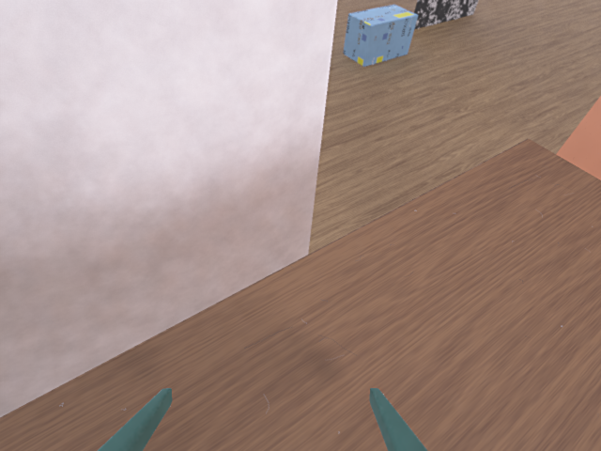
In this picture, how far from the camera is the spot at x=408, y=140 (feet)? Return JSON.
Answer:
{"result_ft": 5.2}
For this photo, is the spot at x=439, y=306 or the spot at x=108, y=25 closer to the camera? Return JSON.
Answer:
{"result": "spot at x=439, y=306"}
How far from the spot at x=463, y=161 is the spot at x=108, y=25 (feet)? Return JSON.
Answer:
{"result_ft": 4.9}
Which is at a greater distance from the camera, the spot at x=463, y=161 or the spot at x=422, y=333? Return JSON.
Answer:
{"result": "spot at x=463, y=161"}
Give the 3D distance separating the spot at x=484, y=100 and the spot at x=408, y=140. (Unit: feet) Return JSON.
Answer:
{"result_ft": 2.1}
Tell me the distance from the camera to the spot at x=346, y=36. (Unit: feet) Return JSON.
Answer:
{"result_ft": 6.8}
